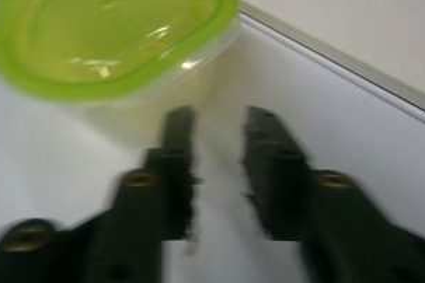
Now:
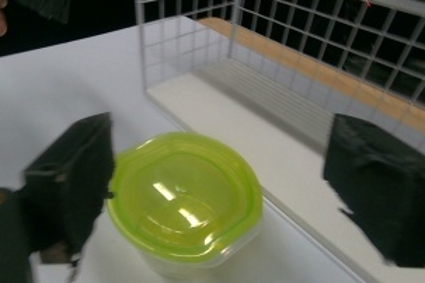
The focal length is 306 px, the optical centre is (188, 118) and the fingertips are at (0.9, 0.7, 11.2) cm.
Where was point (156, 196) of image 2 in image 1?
[78, 28]
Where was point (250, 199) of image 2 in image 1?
out of view
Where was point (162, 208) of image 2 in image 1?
[89, 39]
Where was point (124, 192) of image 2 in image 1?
[27, 44]
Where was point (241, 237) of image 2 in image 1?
[207, 43]
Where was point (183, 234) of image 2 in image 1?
[120, 63]
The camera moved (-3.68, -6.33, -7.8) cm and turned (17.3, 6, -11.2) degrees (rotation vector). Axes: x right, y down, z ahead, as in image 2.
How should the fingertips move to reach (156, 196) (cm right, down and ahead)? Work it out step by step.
In image 1: (78, 28)
Lens distortion: small
Corrected for the turn = (78, 28) rotated by (-17.3, -6, 11.2) degrees = (58, 98)
Parallax in x = 58 − 156 = -98 px
Pixels from centre = 58 − 188 = -130 px
Depth = (focal length × move right − pixels from centre × move ahead) / parallax = (306 × (-3.68) − (-130) × (-7.8)) / (-98) = (-1126.08 − 1014) / (-98) = -2140.08 / (-98) = 21.8 cm
Right of the camera = (x − centre x) × depth / focal length = (156 − 188) × 21.8 / 306 = -2.3 cm
Down from the camera = (y − centre y) × depth / focal length = (196 − 118) × 21.8 / 306 = 5.6 cm
From the fingertips = (right, down, depth) − fingertips = (-2.3, 5.6, 21.8) − (0.9, 0.7, 11.2) = (-3.2, 4.9, 10.6) cm
Is that point where the fingertips would close? no
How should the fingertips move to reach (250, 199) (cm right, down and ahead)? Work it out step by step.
In image 1: out of view, so can't triangulate
Depth by eye ≈ 20.4 cm
Right of the camera = (x − centre x) × depth / focal length = (250 − 188) × 20.4 / 306 = 4.1 cm
Down from the camera = (y − centre y) × depth / focal length = (199 − 118) × 20.4 / 306 = 5.4 cm
From the fingertips = (right, down, depth) − fingertips = (4.1, 5.4, 20.4) − (0.9, 0.7, 11.2) = (3.2, 4.7, 9.2) cm
Is that point where the fingertips would close? no
